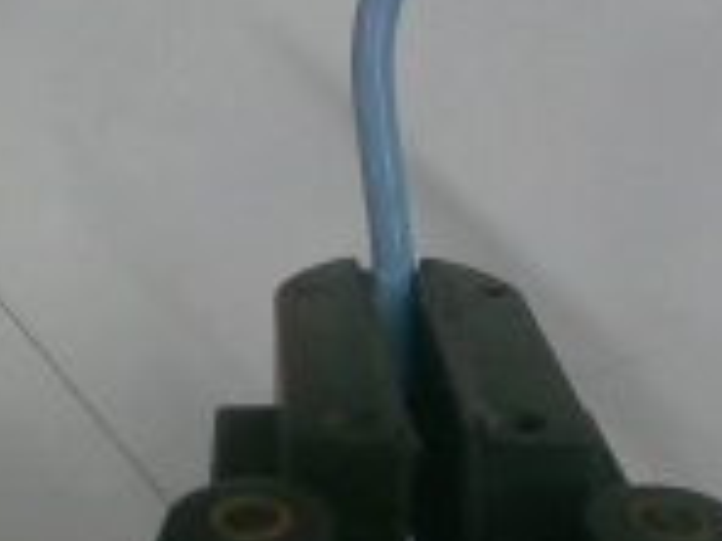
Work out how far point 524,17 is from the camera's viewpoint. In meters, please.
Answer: Around 0.18 m
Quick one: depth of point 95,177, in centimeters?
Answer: Around 17 cm
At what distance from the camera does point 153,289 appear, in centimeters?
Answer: Around 16 cm
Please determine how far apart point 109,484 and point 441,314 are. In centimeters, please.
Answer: Around 8 cm
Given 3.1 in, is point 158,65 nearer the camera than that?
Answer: No
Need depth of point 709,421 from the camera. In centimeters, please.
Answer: Around 16 cm
